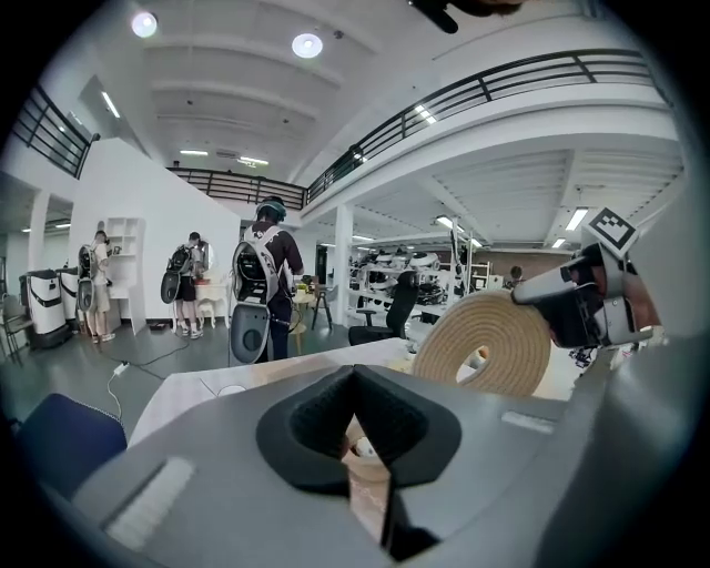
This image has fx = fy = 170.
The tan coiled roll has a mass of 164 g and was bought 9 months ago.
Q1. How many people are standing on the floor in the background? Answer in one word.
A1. Three

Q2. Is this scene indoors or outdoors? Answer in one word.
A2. Indoors

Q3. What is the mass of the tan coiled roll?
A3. The tan coiled roll has a mass of 164 g.

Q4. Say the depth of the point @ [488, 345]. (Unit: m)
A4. 0.2 m.

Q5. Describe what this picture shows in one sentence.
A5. A fisheye view from a gripper shows its dark jaws in front of a table with a tan coiled roll on it, while people wearing backpack-like gear stand in a large white room with an upper railing.

